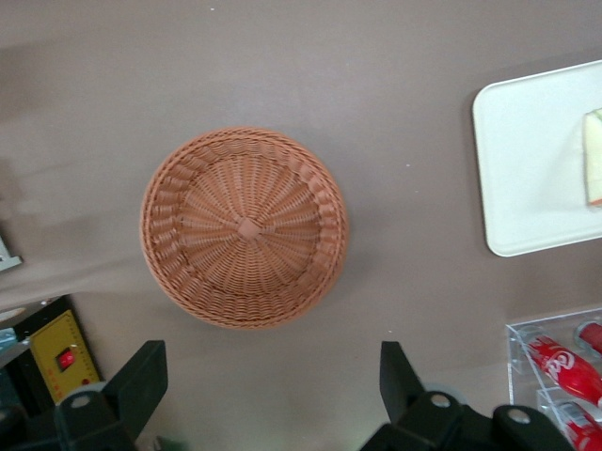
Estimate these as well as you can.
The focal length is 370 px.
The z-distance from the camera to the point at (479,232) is 57.5 cm.
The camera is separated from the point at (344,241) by 51.5 cm.
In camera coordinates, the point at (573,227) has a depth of 57.3 cm.
